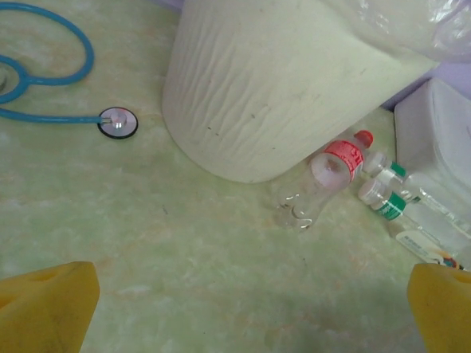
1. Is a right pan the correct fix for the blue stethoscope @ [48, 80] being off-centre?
No
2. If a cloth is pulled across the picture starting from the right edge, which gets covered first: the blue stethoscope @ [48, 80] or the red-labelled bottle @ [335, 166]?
The red-labelled bottle
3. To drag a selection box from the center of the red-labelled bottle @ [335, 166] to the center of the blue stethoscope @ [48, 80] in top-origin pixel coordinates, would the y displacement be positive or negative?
Negative
